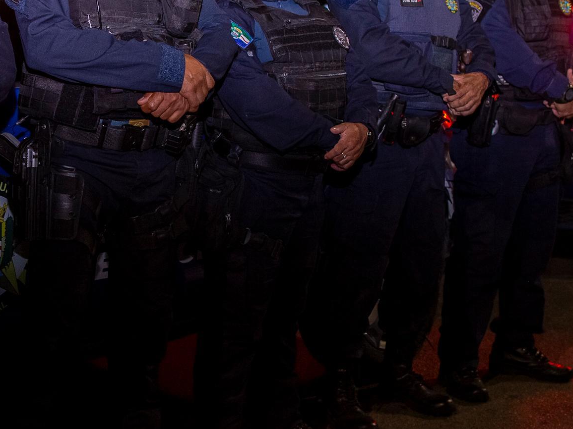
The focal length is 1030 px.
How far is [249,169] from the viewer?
3.58m

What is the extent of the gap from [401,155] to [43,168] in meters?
1.59

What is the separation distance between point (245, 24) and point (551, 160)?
190cm

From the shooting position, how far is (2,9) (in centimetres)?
343

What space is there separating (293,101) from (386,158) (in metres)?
0.64

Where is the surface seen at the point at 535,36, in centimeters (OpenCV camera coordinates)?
(106, -78, 468)

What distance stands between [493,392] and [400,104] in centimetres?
150

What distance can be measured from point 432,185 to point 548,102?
33.1 inches

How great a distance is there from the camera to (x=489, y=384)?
4889mm

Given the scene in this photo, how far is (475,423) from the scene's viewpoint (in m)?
4.35

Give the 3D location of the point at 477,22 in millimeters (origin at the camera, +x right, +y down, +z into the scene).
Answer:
(799, -826, 4555)

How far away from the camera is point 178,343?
518 centimetres

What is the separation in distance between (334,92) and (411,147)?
1.71 ft

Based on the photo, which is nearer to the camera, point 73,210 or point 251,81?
point 73,210

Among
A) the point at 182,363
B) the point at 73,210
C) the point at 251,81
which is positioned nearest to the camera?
the point at 73,210

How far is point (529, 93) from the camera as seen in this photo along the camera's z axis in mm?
4618

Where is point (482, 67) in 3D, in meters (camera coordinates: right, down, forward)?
(0.79, -0.61, 4.41)

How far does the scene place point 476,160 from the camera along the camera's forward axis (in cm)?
469

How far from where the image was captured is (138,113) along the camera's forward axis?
302cm

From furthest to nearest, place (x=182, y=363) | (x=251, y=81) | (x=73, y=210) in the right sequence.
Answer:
(x=182, y=363) → (x=251, y=81) → (x=73, y=210)

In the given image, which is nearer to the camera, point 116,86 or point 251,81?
point 116,86

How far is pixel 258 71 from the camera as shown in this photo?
11.4ft
